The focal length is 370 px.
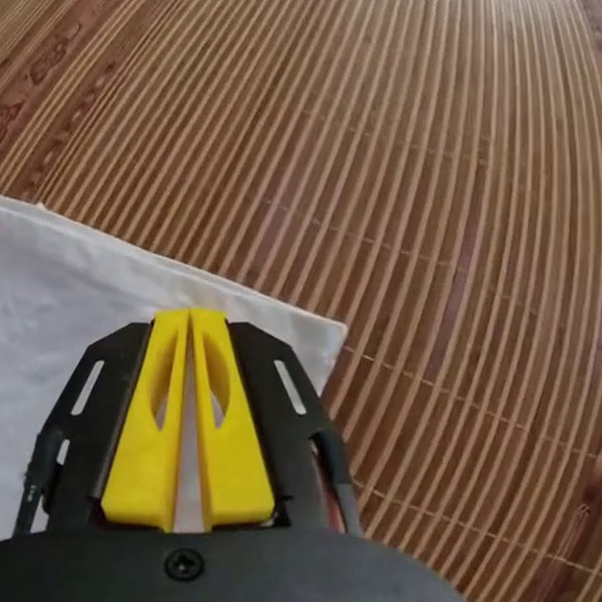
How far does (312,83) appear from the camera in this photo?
0.302m

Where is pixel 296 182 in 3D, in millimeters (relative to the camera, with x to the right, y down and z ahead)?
(-1, -90, 278)

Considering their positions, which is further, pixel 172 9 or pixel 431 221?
pixel 172 9

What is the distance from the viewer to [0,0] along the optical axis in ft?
1.348

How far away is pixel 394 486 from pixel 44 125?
0.465 metres

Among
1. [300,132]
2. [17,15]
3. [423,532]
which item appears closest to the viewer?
[423,532]

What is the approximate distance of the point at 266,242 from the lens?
267 mm

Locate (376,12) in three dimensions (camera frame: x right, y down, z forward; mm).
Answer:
(102, -295, 327)

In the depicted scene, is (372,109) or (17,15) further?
(17,15)

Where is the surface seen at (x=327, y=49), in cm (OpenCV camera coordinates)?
(4.1, -23.7, 31.4)

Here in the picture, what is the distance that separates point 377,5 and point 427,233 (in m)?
0.270

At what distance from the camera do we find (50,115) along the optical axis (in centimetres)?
31.1

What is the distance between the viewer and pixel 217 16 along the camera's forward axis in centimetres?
33.6

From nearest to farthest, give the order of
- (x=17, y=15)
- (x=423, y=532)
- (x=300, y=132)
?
(x=423, y=532), (x=300, y=132), (x=17, y=15)

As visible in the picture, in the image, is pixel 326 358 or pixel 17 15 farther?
pixel 17 15

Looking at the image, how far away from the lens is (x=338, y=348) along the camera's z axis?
0.247 m

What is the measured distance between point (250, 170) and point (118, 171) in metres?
0.121

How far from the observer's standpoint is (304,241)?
26.6 centimetres

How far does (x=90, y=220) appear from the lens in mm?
277

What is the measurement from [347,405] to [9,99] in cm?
51.2

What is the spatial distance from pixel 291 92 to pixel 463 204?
17.1cm

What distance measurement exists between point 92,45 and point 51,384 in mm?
403

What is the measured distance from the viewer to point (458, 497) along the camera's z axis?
221 millimetres
